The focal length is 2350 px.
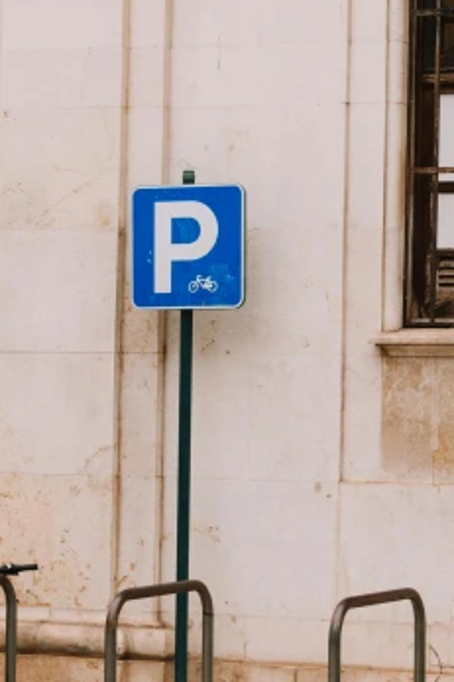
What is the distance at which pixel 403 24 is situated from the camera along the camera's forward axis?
493 inches

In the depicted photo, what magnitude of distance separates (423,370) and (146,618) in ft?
6.61

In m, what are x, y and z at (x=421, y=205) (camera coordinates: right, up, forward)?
(1.04, 0.73, 12.64)

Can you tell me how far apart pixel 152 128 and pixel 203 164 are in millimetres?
347

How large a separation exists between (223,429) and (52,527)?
1.09 m

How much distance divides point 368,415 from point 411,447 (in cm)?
29

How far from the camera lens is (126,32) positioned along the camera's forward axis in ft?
42.2

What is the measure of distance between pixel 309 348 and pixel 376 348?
36 cm

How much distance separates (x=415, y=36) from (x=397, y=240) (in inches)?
44.3

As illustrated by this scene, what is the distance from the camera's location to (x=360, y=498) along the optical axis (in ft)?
40.7

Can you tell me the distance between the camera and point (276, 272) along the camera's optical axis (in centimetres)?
1261

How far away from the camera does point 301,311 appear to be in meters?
12.6

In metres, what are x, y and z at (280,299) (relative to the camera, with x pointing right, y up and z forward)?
(0.28, 0.22, 12.60)

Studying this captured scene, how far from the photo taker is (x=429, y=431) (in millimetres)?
12301

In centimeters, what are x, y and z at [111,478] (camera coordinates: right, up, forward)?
(-63, -74, 1273)

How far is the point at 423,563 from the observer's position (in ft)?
40.2

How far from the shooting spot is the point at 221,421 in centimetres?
1267

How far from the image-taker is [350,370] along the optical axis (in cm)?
1249
